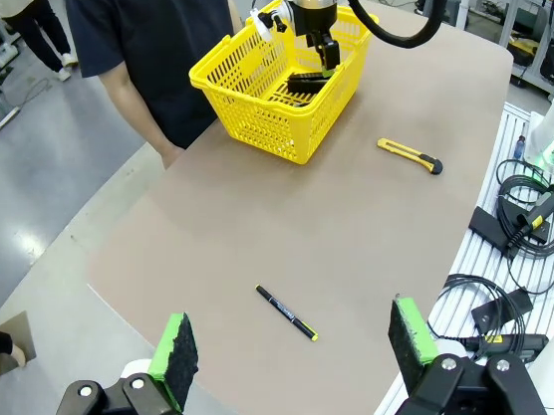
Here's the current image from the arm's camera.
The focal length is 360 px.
what depth is the basket at (270, 111) at
Answer in mm.
580 mm
Which has the lower depth value, the point at (416, 12) or the point at (124, 160)?
The point at (124, 160)
As seen in the photo, which lies farther from the camera: the point at (206, 353) or the point at (0, 124)?
The point at (0, 124)
Give me the depth of the point at (32, 358). Answer in mm.
1389 mm
